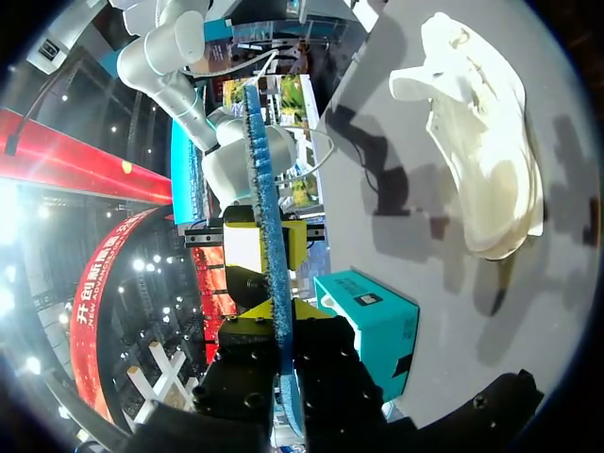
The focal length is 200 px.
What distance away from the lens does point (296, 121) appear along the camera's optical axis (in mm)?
2244

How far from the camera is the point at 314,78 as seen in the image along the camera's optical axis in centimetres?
241.9

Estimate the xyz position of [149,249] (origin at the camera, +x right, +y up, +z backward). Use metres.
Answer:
(-3.797, -0.614, -4.154)

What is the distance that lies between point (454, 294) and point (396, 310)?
0.133 m

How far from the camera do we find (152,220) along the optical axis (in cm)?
431.4

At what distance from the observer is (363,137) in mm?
464

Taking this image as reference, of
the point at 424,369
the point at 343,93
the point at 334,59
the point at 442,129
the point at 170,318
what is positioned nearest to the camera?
the point at 442,129

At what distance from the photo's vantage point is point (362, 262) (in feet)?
1.951

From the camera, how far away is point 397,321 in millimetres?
317

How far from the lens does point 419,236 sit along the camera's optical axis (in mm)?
322

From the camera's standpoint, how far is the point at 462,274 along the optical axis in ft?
0.709

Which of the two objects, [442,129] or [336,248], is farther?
[336,248]

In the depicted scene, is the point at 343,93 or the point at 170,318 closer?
the point at 343,93

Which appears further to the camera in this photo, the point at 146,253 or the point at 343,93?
the point at 146,253

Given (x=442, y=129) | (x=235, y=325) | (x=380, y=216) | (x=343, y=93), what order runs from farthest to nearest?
(x=343, y=93) > (x=380, y=216) > (x=442, y=129) > (x=235, y=325)

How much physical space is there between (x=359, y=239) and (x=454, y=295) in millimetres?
380

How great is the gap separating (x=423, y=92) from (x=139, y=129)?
604.3 centimetres

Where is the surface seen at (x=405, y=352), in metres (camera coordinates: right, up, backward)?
(0.237, -0.274, -0.320)

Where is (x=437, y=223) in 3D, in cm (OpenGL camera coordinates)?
(23.5, 0.5, -27.1)

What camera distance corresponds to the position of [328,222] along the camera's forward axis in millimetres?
898

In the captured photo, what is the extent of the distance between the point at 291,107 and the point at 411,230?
2.471m

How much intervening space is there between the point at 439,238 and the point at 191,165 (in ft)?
8.388

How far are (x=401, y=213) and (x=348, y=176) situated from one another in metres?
0.275
